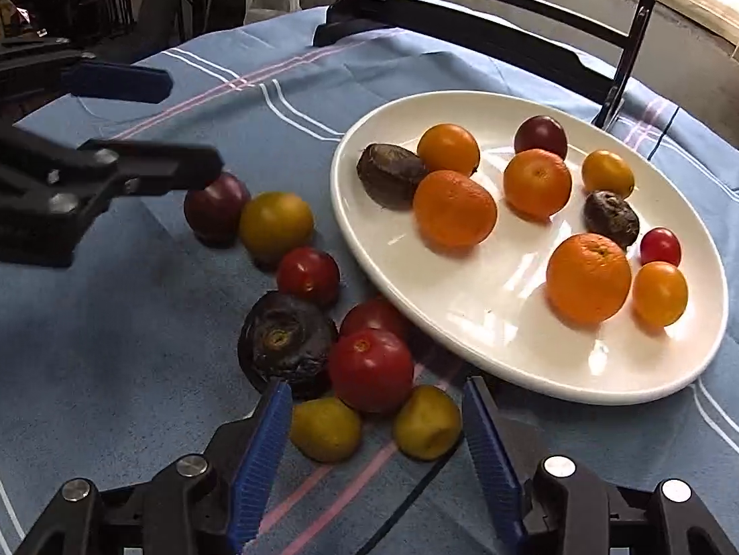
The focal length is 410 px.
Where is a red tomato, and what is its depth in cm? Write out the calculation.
Position in the image: (371, 366)
Edges: (328, 371), (413, 371)
Apparent span = 413 - 328 = 85 px
Physical span ≈ 3.1 cm
Depth = focal length × physical span / apparent span = 410 × 3.1 / 85 = 15.0 cm
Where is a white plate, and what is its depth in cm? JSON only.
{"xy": [483, 305], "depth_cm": 20.0}
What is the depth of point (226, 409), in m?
0.164
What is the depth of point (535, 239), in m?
0.237
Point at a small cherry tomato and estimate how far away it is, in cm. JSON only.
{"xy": [658, 245], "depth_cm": 21.6}
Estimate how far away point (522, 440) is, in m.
0.087
